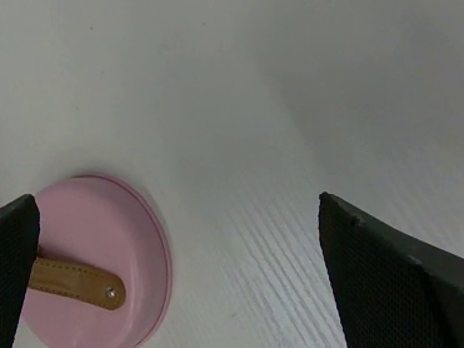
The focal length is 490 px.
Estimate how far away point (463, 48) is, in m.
0.198
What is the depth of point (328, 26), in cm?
22.4
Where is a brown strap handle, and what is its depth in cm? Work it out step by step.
Location: (68, 279)
Opposite edges: (74, 298), (84, 264)
Span in the image = √((84 − 74)² + (298 − 264)²) = 35 px
Real span ≈ 1.9 cm
Distance from the camera = focal length × real span ÷ span in the image = 490 × 1.9 ÷ 35 = 26.6 cm
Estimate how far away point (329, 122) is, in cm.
22.4
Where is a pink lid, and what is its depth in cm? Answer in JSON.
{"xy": [96, 220], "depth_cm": 26.2}
